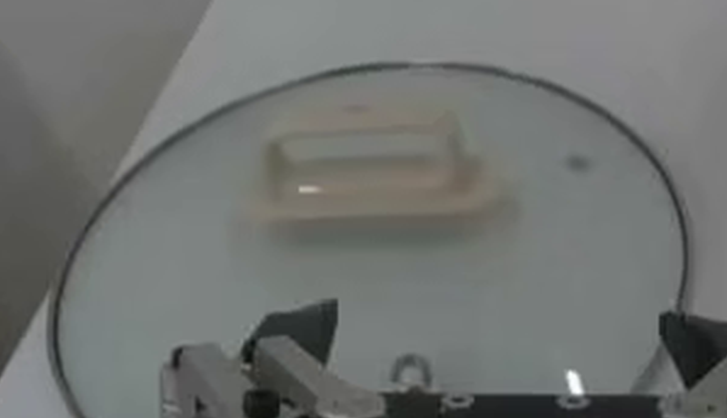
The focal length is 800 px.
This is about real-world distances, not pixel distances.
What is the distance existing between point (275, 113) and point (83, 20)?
306 mm

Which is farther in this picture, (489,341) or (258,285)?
(258,285)

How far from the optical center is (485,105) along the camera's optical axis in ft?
1.42

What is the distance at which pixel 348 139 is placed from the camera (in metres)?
0.34

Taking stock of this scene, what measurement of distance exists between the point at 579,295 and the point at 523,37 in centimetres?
22.3

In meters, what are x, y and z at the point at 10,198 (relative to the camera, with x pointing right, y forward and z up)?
(-0.336, 0.816, 0.013)

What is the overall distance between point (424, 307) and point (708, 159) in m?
0.17

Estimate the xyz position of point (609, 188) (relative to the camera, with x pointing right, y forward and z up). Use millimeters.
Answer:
(115, 365, 10)

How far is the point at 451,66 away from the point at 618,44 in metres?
0.10

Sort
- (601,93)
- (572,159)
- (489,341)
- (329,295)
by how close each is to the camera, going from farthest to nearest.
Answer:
(601,93)
(572,159)
(329,295)
(489,341)

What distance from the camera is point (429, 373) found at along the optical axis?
303 millimetres

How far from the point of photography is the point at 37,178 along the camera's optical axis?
797 mm

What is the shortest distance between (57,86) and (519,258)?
526 millimetres

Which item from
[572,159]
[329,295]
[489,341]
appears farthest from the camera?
[572,159]

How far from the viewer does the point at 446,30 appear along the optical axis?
0.51m

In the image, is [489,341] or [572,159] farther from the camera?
[572,159]

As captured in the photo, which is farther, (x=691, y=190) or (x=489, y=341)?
(x=691, y=190)

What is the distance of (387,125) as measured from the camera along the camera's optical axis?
1.079 ft

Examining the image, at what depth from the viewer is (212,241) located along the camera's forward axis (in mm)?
381

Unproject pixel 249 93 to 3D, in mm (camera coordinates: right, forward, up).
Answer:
(-67, 489, 70)

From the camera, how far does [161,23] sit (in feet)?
2.22

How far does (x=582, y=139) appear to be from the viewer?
0.40 metres

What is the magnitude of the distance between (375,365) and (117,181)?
195mm
